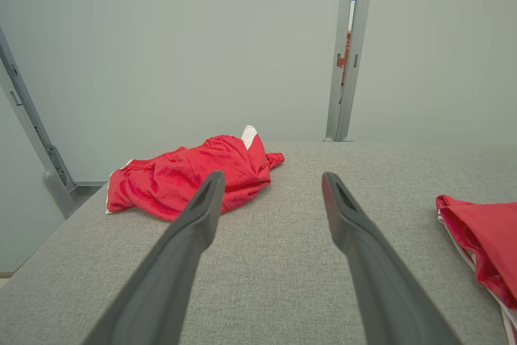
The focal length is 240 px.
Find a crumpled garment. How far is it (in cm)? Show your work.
Position in the image: (188, 179)
Endpoints: (106, 207), (282, 155)
Apparent size = sqrt((282 - 106)^2 + (207 - 155)^2) = 184 px
Real size: about 25.7 cm
Distance from the camera = focal length * real size / apparent size = 240 * 25.7 / 184 = 33.5 cm
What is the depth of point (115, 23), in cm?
63.9
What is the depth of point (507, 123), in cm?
75.5
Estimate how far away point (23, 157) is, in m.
0.564
